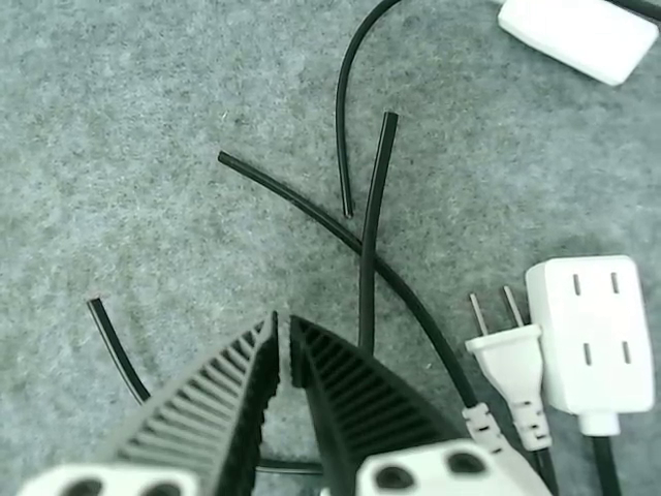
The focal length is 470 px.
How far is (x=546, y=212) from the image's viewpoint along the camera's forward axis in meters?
0.161

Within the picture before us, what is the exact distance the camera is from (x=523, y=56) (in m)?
0.169

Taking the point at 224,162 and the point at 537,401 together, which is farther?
the point at 224,162

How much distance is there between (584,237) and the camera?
16.0 cm

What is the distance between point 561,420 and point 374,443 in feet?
0.333

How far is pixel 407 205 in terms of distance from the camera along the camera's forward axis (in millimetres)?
163

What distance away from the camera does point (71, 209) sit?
166 millimetres

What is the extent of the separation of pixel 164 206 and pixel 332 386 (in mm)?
99

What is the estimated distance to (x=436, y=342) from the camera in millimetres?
153

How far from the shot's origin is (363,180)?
16.5 cm

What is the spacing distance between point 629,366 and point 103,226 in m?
0.173

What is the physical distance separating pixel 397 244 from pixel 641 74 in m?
0.106

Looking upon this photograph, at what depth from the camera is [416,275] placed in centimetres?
16.0

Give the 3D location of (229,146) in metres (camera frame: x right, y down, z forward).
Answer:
(-0.032, -0.034, 0.168)

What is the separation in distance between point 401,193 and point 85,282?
0.372 ft

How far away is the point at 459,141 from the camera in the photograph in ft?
0.544

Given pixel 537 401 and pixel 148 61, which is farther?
pixel 148 61

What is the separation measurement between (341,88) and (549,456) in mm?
138

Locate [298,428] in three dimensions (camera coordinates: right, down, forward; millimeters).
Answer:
(-7, 61, 153)

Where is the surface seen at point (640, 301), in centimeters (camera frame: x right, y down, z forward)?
(9.5, 1.7, 13.9)

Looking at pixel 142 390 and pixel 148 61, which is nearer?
pixel 142 390
